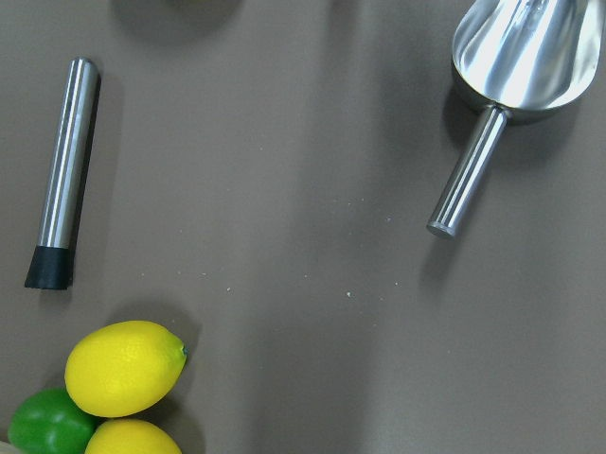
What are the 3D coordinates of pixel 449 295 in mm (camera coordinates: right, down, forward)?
(108, 52, 326)

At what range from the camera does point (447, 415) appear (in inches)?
12.44

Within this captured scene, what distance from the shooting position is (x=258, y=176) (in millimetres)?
364

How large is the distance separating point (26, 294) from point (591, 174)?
18.64 inches

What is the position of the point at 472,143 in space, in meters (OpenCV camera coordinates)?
(0.111, -0.055, 0.290)

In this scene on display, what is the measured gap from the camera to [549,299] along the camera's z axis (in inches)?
12.37

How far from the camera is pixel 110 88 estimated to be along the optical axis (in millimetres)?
401

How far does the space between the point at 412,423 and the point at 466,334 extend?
2.99 inches

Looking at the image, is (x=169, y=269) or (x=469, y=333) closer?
(x=469, y=333)

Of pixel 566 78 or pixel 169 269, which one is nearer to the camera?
pixel 566 78

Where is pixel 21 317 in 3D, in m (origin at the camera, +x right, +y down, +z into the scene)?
(-0.251, 0.081, 0.387)

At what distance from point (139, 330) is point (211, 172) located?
139 millimetres

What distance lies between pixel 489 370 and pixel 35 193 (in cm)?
41.1

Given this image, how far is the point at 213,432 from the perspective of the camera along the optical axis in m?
0.34

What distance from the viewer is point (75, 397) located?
0.31 m

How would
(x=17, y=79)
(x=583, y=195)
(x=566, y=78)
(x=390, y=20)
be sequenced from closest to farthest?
1. (x=566, y=78)
2. (x=583, y=195)
3. (x=390, y=20)
4. (x=17, y=79)

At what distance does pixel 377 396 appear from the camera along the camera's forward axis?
12.83 inches

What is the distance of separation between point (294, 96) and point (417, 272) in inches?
6.96

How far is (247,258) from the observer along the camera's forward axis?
357mm

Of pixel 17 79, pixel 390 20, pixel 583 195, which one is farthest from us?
pixel 17 79

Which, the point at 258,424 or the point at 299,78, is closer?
the point at 258,424

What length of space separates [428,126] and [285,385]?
231 mm

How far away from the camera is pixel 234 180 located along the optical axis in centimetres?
36.8
